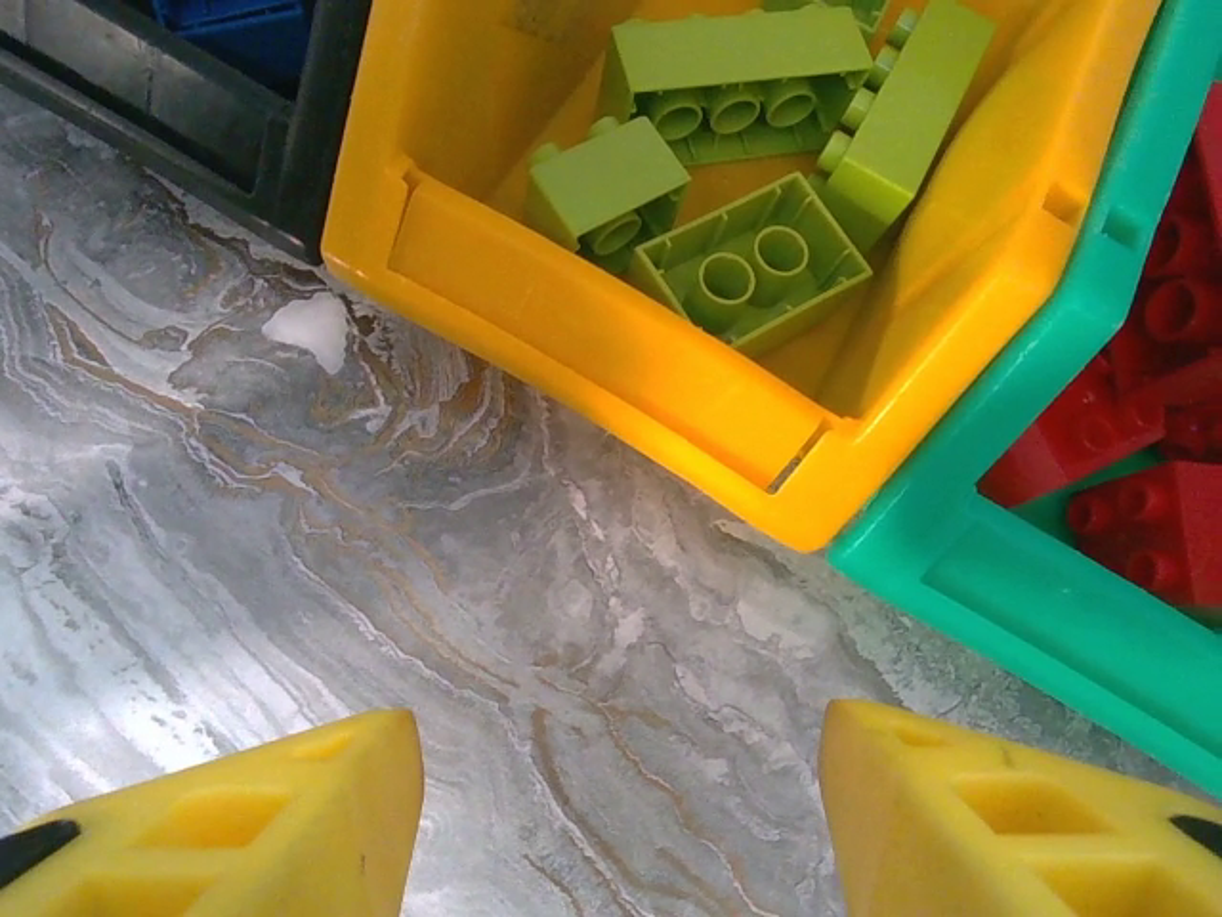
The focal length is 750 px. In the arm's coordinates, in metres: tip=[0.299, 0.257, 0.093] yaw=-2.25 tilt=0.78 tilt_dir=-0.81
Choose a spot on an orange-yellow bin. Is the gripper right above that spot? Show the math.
Orange-yellow bin: at (795, 434)
Where the gripper would land: (579, 729)
Gap right in the image ≈ 0.038 m
Gap up in the image ≈ 0.053 m
Image right, in the arm's axes = (cos(yaw), sin(yaw)) = (cos(-2.25), sin(-2.25)) = (-0.628, -0.778)
Image up, in the arm's axes = (-sin(yaw), cos(yaw)) = (0.778, -0.628)
Move = gap right * image right + gap up * image up = 0.038 * (-0.628, -0.778) + 0.053 * (0.778, -0.628) = (0.017, -0.063) m
New position = tip + move = (0.299, 0.257) + (0.017, -0.063) = (0.316, 0.194) m
Distance to move = sqrt(0.017^2 + (-0.063)^2) = 0.065 m
Lined up (within 0.02 m)? 0.065 >= 0.02, so no
